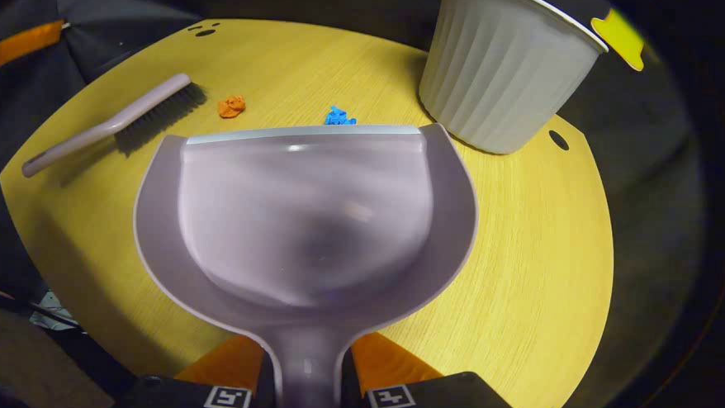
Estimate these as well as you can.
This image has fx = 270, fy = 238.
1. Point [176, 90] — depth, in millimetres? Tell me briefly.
Estimated at 245 millimeters.
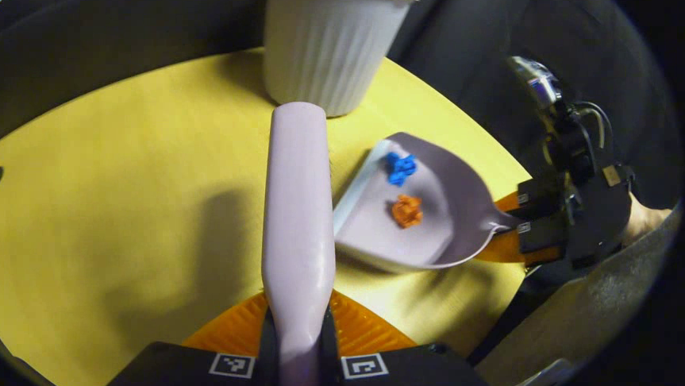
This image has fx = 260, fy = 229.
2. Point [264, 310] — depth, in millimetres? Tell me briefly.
Estimated at 116 millimeters.
